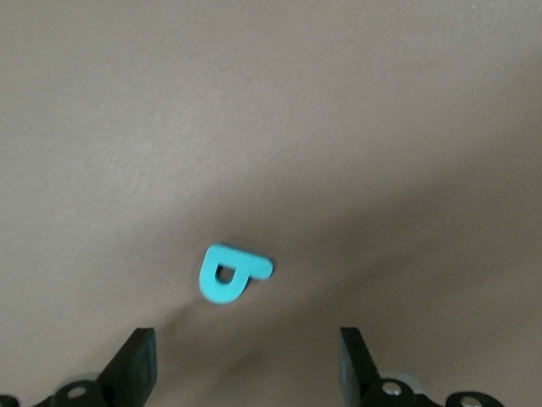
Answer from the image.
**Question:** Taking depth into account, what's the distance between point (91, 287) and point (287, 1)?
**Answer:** 167 mm.

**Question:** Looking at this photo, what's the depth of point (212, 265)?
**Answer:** 189 mm.

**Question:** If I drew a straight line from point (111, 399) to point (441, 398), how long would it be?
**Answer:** 169 mm.

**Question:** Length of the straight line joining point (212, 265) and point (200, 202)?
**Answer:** 30 mm.

